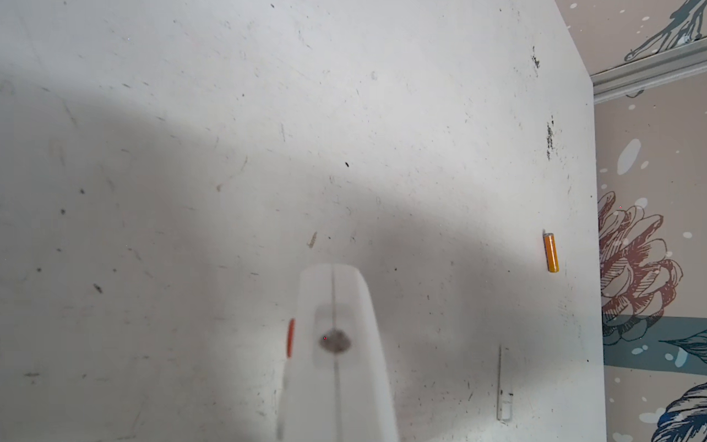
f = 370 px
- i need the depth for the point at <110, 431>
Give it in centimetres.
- 10.5 cm.
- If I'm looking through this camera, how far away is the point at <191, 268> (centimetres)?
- 13.0 cm.
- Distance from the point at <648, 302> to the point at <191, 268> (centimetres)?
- 79.3 cm.
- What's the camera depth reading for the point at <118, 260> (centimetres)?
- 11.3 cm.
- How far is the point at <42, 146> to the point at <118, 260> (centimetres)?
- 3.6 cm.
